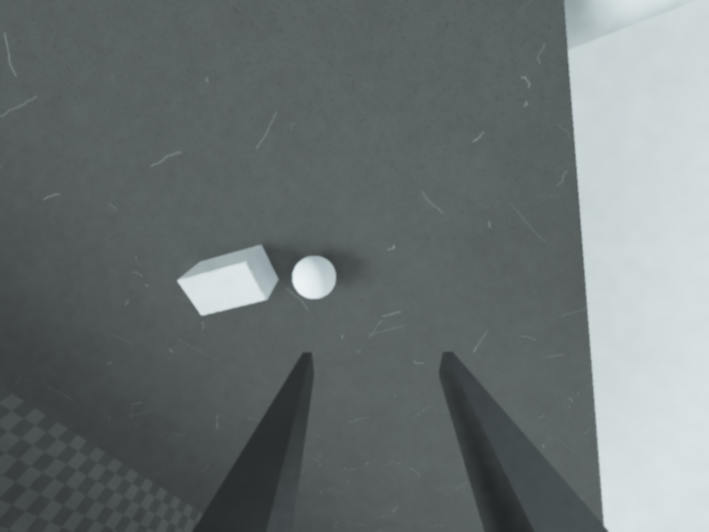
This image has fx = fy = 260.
Query: Say how much deeper pixel x=89, y=424 sits than the ball at x=314, y=277. No need to be exact.
Result: 0.15 metres behind.
Query: How far from the block at x=229, y=281 is the ball at x=314, y=277? No need to be exact.
Result: That's roughly 0.07 metres.
Query: In the actual world, pixel x=368, y=531 is how far from pixel x=149, y=123? No need to be exact.
Result: Around 0.71 metres.
Query: So how far away from us is the block at x=229, y=281 in this picture? No need to be exact.
Result: The camera is 0.20 metres from the block at x=229, y=281.
Query: What is the Euclidean distance between pixel x=89, y=424 and pixel x=163, y=31? No need to be exact.
Result: Best guess: 0.48 metres.
Query: Out of pixel x=77, y=55 and pixel x=653, y=177, which is closer in?
Result: Going with pixel x=77, y=55.
Query: Estimate the distance between the camera and pixel x=163, y=31. No need to be exact.
Result: Looks like 0.16 metres.
Query: Find the distance between pixel x=368, y=531 and the camera. No need to be exact.
Result: The camera is 0.50 metres from pixel x=368, y=531.
